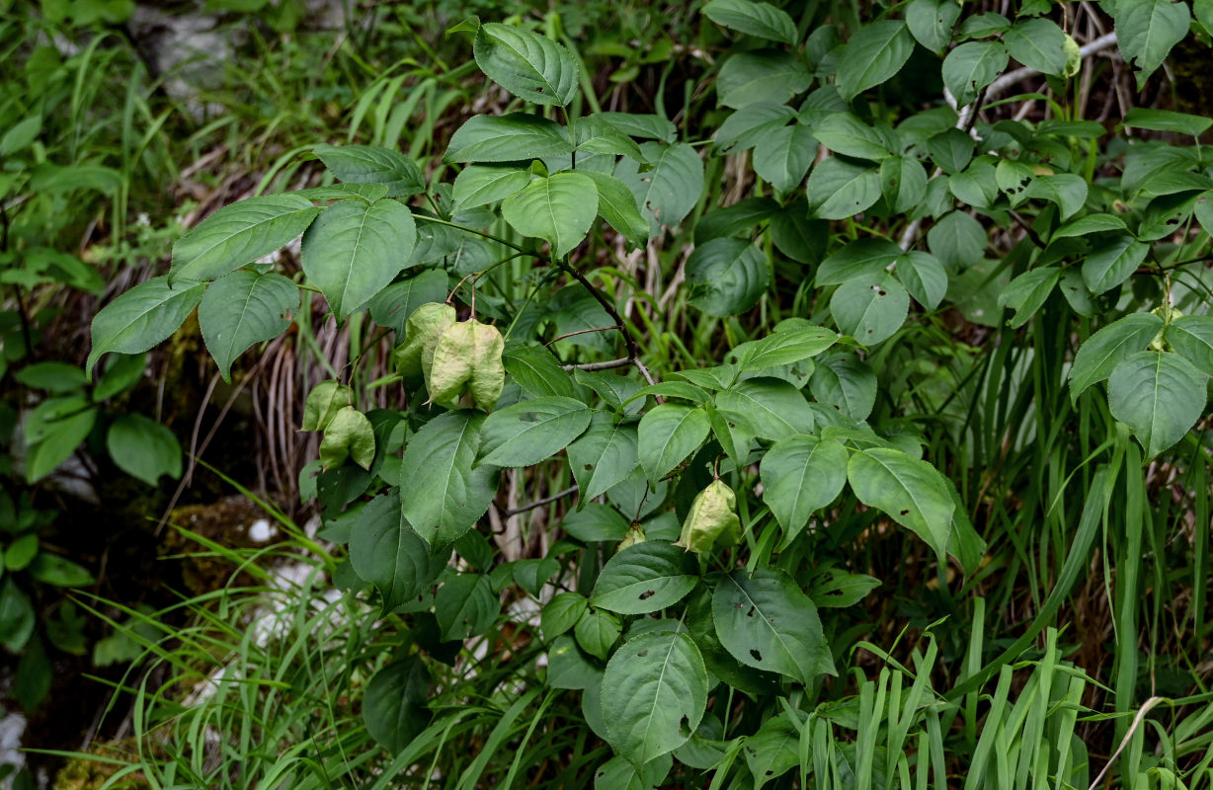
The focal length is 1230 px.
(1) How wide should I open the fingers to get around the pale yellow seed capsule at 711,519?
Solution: About 27mm
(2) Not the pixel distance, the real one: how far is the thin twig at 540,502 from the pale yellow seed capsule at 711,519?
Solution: About 182mm
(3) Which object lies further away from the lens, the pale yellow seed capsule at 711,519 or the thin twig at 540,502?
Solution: The thin twig
